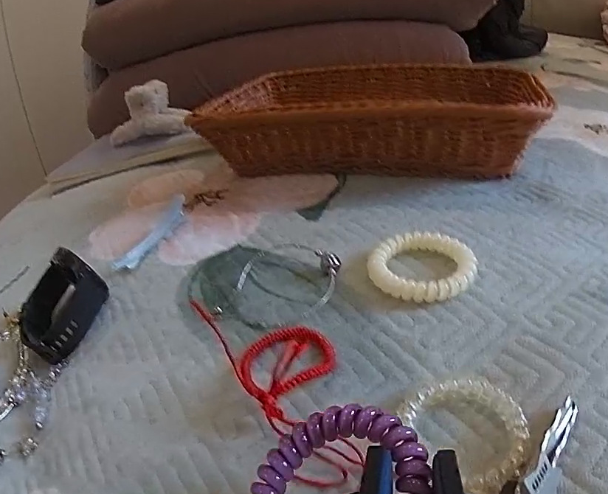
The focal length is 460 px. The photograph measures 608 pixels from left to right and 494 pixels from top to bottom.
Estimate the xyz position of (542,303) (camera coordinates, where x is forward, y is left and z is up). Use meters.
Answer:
(0.196, -0.114, -0.024)

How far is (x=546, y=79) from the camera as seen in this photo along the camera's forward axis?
653 millimetres

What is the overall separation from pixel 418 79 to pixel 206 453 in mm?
407

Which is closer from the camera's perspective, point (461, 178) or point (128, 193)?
point (461, 178)

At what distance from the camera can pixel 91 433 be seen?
181 mm

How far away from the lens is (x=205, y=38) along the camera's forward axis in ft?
2.05

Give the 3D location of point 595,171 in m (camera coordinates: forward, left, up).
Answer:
(0.318, -0.234, 0.075)

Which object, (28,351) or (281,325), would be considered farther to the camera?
(28,351)

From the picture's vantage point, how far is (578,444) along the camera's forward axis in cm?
12.8

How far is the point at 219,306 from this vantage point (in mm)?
239

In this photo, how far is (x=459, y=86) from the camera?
428mm

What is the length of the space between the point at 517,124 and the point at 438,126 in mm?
53

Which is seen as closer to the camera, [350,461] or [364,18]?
[350,461]

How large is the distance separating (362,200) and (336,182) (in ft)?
0.14

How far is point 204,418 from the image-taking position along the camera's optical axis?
176 millimetres

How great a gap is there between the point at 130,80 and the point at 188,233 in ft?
1.58

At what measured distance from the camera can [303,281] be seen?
243 mm
